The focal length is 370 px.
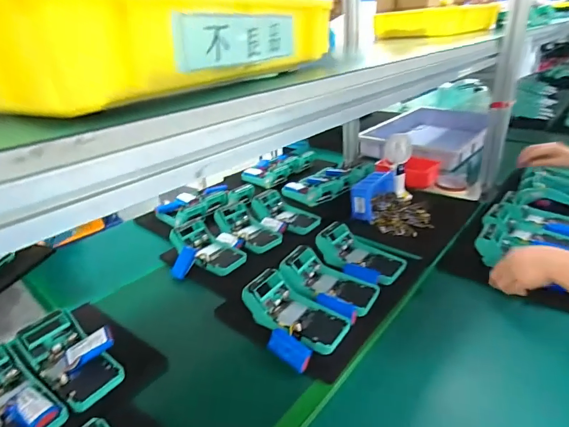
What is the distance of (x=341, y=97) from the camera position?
461 millimetres

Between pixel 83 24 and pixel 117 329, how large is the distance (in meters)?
0.488

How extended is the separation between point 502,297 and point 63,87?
74.1 cm

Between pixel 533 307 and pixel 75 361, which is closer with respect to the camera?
pixel 75 361

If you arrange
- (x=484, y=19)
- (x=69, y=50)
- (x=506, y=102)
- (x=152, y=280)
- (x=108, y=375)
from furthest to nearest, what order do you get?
(x=484, y=19) > (x=506, y=102) > (x=152, y=280) > (x=108, y=375) > (x=69, y=50)

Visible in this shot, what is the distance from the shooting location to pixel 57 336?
57.0 cm

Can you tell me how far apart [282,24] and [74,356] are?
53.9 centimetres

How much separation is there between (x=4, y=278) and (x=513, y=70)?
116.8cm

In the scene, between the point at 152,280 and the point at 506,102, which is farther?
the point at 506,102

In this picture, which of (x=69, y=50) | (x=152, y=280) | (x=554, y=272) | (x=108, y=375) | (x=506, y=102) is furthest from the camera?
(x=506, y=102)

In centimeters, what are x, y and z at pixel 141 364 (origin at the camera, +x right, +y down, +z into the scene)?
(-21.4, 22.7, 55.5)

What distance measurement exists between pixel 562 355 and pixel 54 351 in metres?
0.759

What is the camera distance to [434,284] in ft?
2.344

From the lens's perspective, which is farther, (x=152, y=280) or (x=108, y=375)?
(x=152, y=280)

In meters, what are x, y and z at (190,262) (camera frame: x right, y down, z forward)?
(-0.194, 0.103, 0.769)

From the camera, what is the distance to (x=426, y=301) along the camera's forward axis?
0.674 m

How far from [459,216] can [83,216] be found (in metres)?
1.030

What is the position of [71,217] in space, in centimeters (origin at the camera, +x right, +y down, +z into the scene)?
(-14.0, 0.2, 24.3)

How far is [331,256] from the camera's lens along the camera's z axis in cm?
75.1

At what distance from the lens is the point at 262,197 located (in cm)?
97.7

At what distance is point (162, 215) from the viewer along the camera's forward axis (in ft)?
3.318

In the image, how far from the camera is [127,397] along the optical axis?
0.518 meters

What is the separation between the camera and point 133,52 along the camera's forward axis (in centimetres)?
25.7
